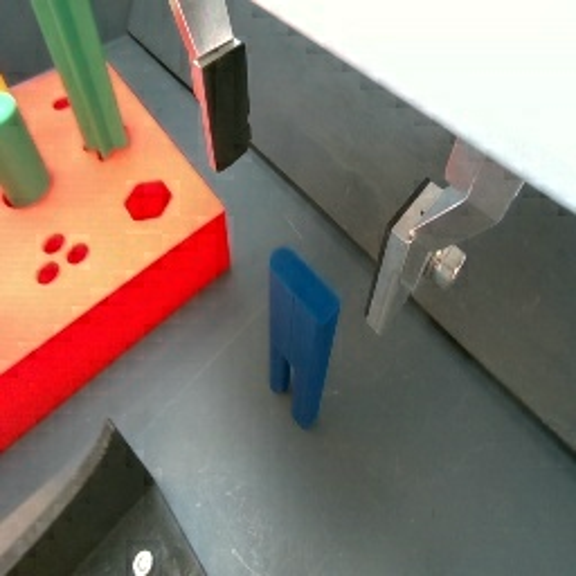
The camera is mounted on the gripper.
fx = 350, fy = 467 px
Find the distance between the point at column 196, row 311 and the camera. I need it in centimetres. Approx. 28.0cm
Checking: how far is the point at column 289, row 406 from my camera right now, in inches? Approx. 9.7in
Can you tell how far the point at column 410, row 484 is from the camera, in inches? Approx. 8.8in
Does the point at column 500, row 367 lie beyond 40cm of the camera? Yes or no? No
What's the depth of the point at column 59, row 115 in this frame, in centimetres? Approx. 31.3cm
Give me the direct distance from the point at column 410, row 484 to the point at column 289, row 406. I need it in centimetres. Approx. 8.7cm
